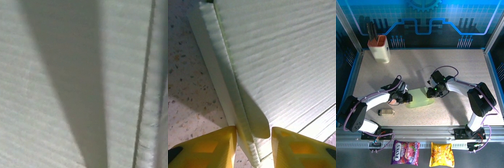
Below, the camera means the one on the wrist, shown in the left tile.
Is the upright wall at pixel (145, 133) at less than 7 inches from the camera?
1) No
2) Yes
2
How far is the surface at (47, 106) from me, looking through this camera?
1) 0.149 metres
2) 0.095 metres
2
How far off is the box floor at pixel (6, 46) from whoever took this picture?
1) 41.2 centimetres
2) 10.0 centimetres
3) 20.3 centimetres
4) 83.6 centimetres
2
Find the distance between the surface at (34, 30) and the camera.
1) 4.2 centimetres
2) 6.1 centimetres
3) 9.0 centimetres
3
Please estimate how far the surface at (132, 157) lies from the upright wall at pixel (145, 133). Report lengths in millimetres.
9 millimetres
